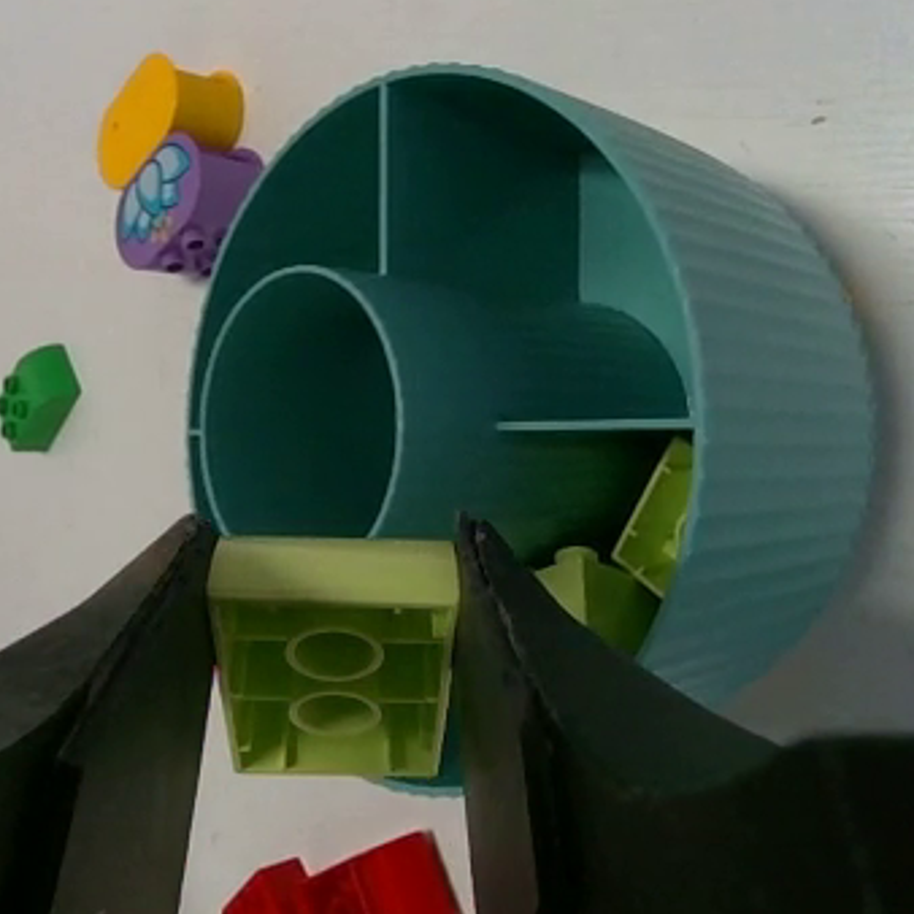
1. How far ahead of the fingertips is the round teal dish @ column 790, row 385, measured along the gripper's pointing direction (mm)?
About 44 mm, forward only.
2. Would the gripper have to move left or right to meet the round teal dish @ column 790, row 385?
Going by the photo, right.
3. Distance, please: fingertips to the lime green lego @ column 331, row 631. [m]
About 0.013 m.
